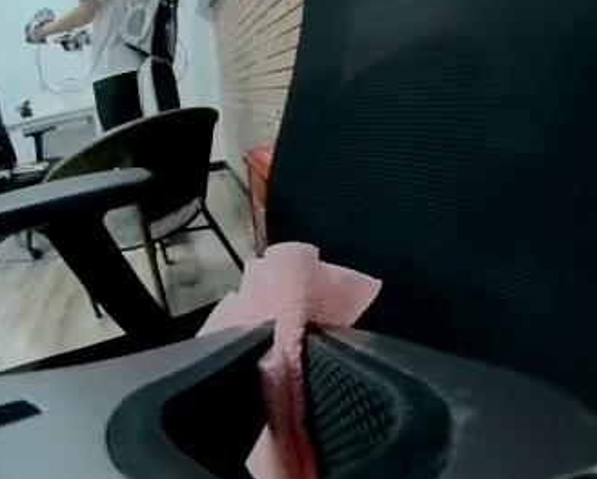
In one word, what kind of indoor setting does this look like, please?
Office
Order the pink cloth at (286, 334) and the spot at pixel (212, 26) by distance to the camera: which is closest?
the pink cloth at (286, 334)
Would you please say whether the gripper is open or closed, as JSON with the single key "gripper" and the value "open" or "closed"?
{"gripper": "closed"}
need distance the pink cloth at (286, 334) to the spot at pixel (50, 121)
about 2.2 meters
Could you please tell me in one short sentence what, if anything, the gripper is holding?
The gripper is holding a pink cloth.
